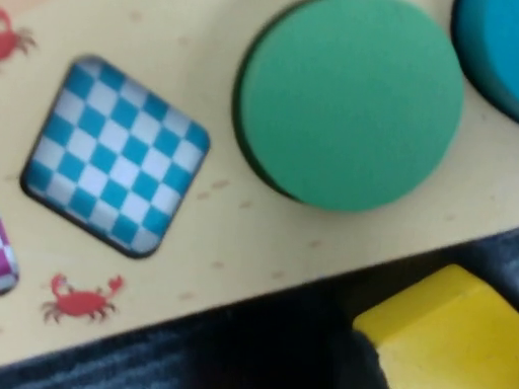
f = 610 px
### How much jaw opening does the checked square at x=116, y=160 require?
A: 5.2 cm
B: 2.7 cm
B

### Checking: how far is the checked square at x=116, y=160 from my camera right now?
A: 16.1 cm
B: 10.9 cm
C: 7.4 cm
B

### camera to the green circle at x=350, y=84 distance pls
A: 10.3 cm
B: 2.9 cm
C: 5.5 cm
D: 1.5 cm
A

